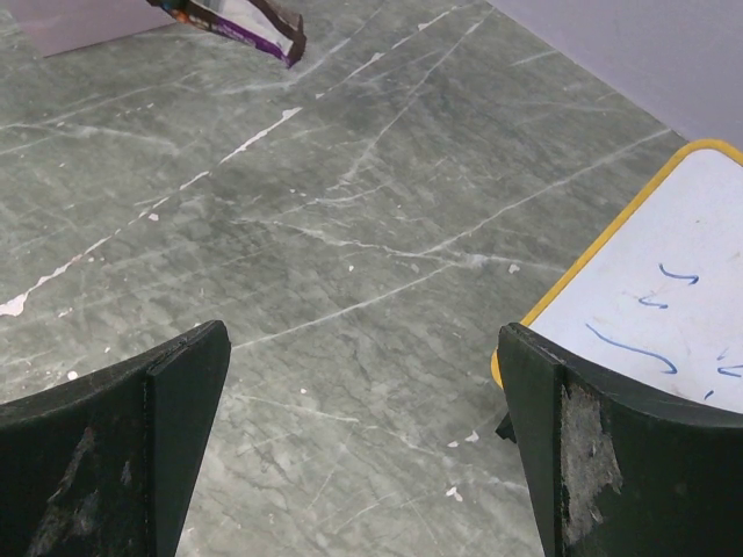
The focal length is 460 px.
Along the approach direction, how far must the gripper still advance to reach the lifted packet seen at x=238, y=22 (cm)?

25.2

How much left-right adjustment before the fingers are lined up with the lifted packet seen at x=238, y=22 (cm)? Use signs: + is right.

-9.6

